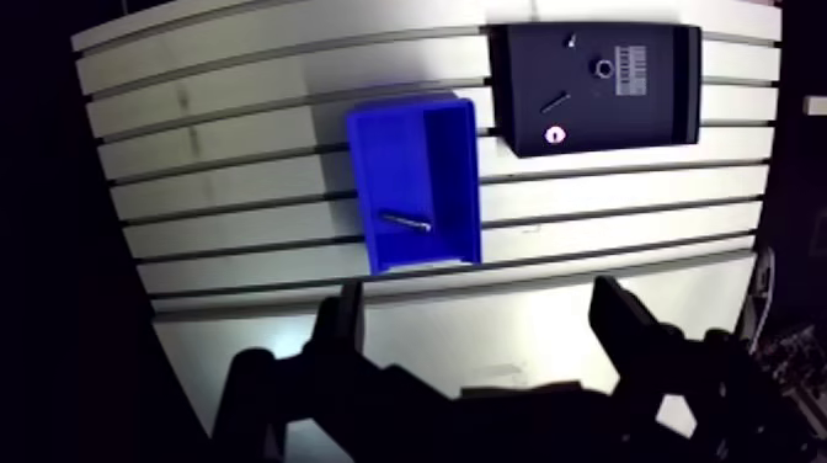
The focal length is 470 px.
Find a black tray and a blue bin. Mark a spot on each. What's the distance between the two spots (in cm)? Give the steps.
Black tray: at (652, 122), depth: about 43.2 cm
Blue bin: at (412, 160), depth: about 45.4 cm
Difference across the image: about 25.7 cm
Depth difference = 45.4 - 43.2 = 2.2 cm
Total distance = sqrt(difference across the image^2 + depth difference^2) = sqrt(25.7^2 + 2.2^2) = 25.8 cm
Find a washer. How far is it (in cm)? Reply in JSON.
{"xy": [555, 133], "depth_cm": 43.8}
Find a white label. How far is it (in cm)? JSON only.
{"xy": [631, 64], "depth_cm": 40.5}
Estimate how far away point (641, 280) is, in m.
0.513
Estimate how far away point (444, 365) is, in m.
0.561
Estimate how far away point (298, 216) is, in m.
0.480
